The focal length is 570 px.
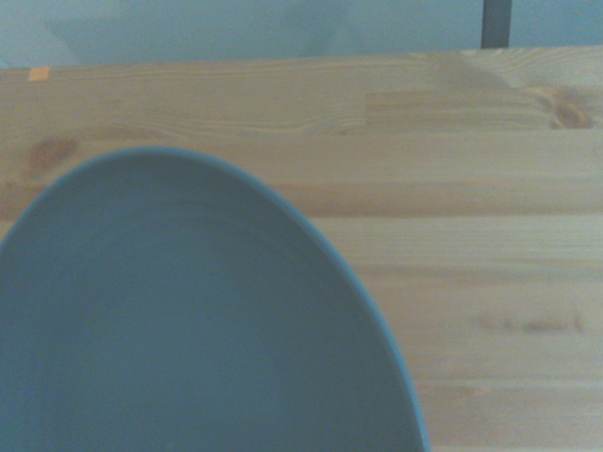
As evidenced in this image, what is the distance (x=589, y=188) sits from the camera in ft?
1.597

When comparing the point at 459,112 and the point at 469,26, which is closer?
the point at 459,112

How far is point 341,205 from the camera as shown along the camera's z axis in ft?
1.661

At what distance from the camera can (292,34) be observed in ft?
3.191

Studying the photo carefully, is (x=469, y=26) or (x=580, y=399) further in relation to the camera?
(x=469, y=26)

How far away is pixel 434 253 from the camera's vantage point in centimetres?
48.5

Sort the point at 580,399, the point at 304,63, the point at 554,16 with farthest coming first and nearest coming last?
the point at 554,16, the point at 304,63, the point at 580,399

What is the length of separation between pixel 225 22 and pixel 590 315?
2.416 feet

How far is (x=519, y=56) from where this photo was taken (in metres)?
0.530

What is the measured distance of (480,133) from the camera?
1.677 ft

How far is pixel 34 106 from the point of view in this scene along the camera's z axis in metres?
0.575

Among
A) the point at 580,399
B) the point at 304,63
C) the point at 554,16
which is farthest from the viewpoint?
the point at 554,16

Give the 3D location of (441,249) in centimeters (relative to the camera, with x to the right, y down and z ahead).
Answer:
(12.1, 1.4, 48.6)

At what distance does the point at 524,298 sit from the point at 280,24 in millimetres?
668

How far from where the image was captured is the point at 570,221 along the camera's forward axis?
48.1 centimetres

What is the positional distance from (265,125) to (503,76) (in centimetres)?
22.3

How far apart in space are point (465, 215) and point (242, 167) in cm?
20.4

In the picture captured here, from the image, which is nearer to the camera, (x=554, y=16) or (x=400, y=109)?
(x=400, y=109)

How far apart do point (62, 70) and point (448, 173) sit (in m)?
0.400

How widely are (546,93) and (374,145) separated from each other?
0.159 meters

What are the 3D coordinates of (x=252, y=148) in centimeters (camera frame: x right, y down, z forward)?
(-4.3, -7.9, 53.2)

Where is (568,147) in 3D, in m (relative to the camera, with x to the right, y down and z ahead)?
(0.234, -0.074, 0.499)

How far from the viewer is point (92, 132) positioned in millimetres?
558
